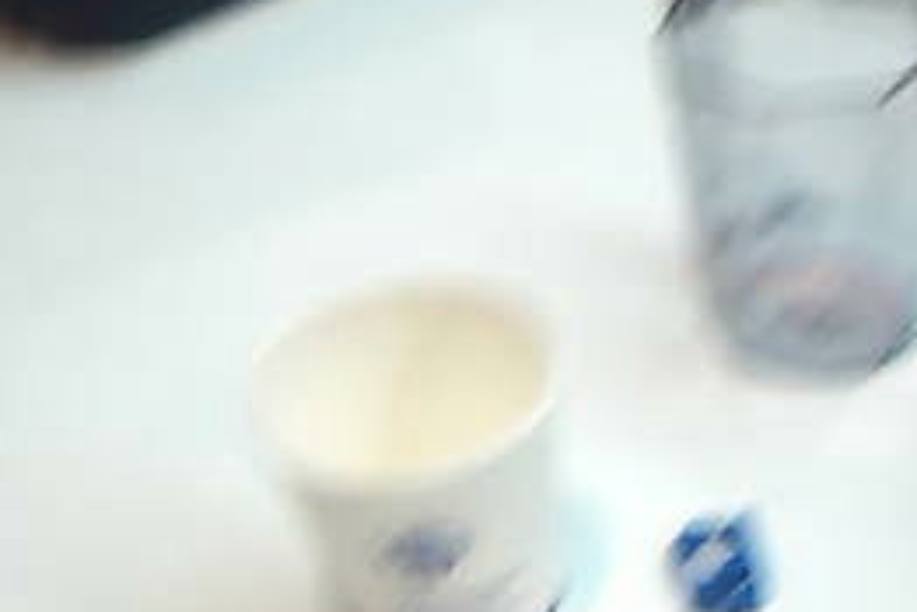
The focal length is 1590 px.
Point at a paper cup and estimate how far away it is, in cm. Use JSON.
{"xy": [404, 403], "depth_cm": 40.3}
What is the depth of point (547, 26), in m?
0.667
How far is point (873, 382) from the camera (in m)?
0.462
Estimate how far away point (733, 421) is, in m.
0.458
